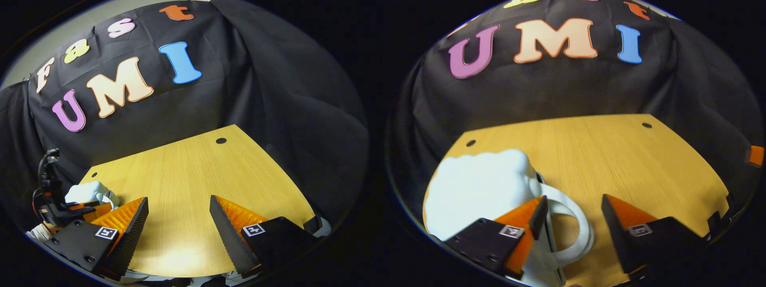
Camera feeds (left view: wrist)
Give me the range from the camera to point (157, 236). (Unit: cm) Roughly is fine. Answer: It's about 28 centimeters away.
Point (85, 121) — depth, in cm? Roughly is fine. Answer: Maybe 64 centimeters.
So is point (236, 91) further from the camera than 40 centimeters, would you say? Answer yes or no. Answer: Yes
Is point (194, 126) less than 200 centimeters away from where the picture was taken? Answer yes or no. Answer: Yes
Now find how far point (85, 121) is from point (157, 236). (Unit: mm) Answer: Approximately 880 millimeters.
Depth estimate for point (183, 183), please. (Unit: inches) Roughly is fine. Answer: About 19 inches.
